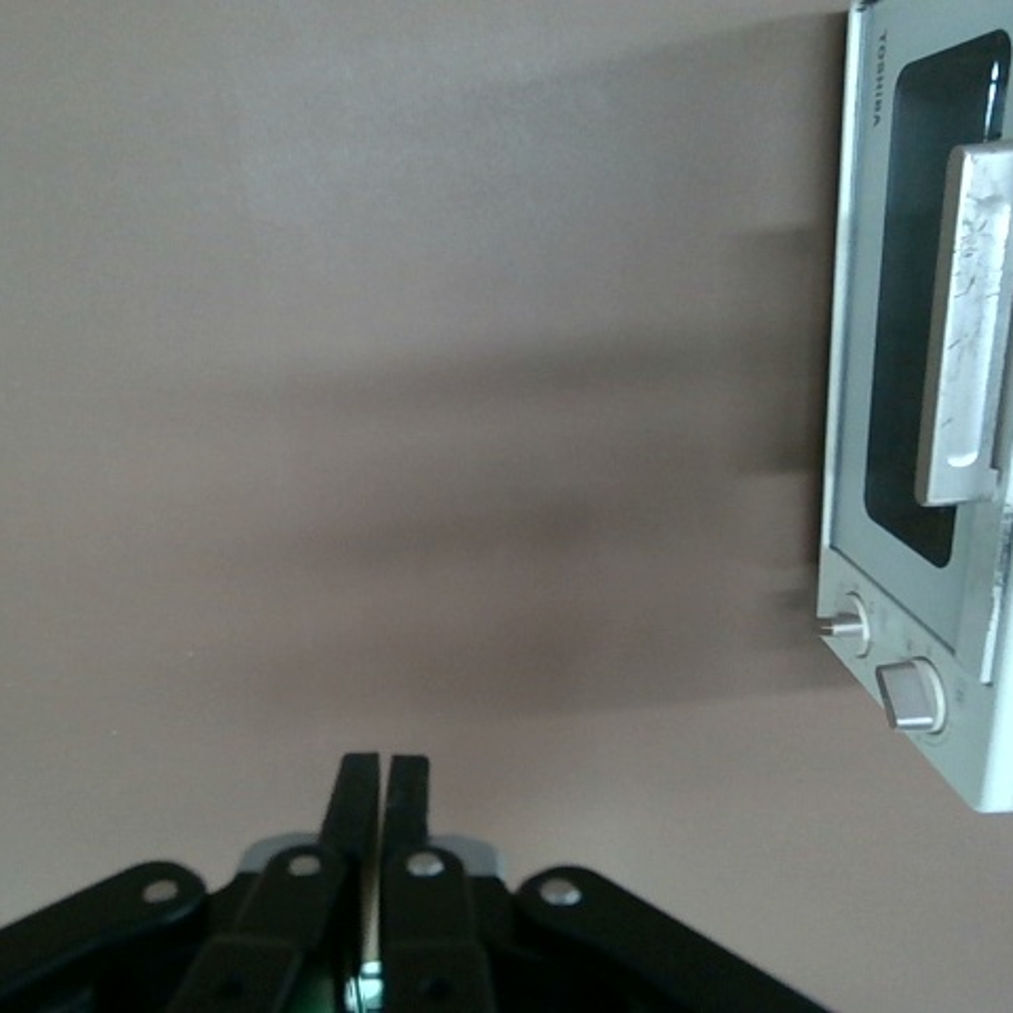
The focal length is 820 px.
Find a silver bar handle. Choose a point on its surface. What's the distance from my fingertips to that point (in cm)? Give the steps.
Where the fingertips would meet: at (395, 787), depth ≈ 15.5 cm
Silver bar handle: at (992, 178), depth ≈ 28.1 cm
Ahead = object depth − fingertip depth = 28.1 − 15.5 = 12.6 cm
Right of the fingertips ≈ 20.0 cm
Down from the fingertips ≈ -16.8 cm
Total distance = √(ahead² + right² + down²) = √(12.6² + 20.0² + (-16.8)²) = 29.0 cm
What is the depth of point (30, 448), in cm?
50.1
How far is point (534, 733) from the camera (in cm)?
57.5
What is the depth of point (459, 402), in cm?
49.6
